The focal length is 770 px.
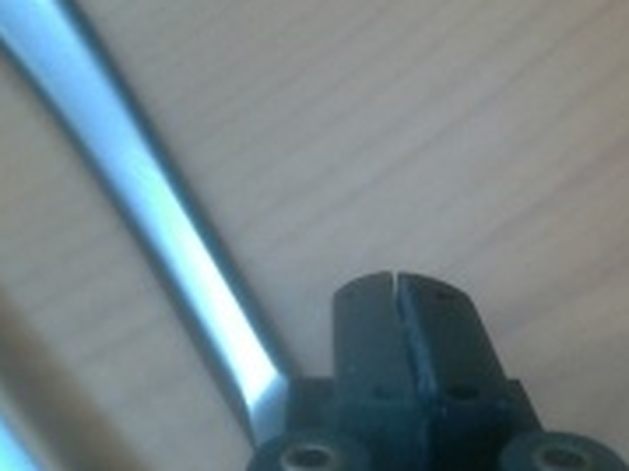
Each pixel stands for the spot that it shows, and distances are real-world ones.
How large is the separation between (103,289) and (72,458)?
27mm

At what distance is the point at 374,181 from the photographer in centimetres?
12.4

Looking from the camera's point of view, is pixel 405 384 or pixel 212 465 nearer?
pixel 405 384

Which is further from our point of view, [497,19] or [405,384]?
[497,19]

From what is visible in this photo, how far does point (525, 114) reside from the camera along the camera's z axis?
0.415 feet

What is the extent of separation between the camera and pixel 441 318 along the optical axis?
89mm

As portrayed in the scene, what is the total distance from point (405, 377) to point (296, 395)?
1.3cm

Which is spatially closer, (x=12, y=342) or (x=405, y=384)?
(x=405, y=384)

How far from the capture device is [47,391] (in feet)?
0.374

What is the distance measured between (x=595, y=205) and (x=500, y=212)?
0.049 ft

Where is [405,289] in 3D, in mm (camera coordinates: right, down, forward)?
(11, 7, 94)

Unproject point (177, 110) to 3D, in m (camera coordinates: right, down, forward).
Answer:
(-0.023, -0.021, 0.130)

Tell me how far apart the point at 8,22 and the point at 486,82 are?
8.2 centimetres

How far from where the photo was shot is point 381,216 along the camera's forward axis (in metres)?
0.122

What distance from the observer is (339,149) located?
0.126m

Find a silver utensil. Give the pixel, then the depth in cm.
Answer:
[107,135], 12.6 cm

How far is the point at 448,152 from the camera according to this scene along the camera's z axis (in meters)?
0.125

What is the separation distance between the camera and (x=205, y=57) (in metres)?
0.132
